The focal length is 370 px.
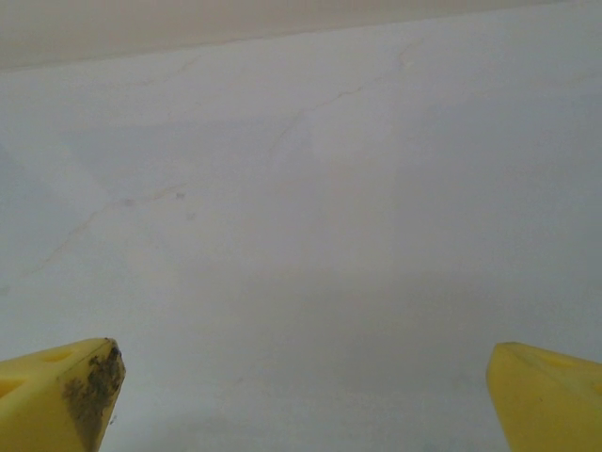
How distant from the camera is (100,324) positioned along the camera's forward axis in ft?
0.705

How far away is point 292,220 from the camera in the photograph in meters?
0.242

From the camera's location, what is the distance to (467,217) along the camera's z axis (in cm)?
22.3

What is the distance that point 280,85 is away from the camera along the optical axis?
1.128ft

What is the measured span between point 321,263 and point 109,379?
0.468 feet

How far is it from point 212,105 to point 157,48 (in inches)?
6.59

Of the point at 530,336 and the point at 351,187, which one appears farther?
the point at 351,187

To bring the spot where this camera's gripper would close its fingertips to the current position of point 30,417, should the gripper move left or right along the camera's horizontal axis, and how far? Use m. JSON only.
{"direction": "left", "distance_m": 0.049}

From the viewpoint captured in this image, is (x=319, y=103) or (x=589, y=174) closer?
(x=589, y=174)

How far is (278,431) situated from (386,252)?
11.0cm

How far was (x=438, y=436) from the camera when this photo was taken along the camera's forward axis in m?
0.153

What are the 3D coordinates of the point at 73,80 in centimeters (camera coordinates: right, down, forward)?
(-26.2, -16.9, 42.6)

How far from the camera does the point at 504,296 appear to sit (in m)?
0.189

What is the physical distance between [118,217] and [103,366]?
0.672ft

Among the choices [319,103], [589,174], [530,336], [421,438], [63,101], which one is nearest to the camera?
[421,438]

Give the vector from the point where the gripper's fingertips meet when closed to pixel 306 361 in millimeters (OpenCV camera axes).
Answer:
(2, 33, 88)

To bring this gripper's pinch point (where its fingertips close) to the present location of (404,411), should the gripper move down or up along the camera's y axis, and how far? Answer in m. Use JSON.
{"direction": "down", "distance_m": 0.048}

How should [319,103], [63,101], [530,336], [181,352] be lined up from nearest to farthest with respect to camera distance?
1. [530,336]
2. [181,352]
3. [319,103]
4. [63,101]

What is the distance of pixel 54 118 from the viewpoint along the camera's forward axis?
37.8cm

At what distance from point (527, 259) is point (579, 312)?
34 millimetres

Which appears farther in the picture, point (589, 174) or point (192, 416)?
point (589, 174)

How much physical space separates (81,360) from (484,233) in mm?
207

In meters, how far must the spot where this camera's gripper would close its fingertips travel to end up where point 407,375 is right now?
0.098

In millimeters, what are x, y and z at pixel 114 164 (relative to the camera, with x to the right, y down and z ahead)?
(-156, -52, 311)

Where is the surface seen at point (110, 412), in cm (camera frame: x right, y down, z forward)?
(-4.7, 4.7, 9.2)

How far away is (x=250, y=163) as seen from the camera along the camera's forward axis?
283 millimetres

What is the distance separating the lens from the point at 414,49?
343mm
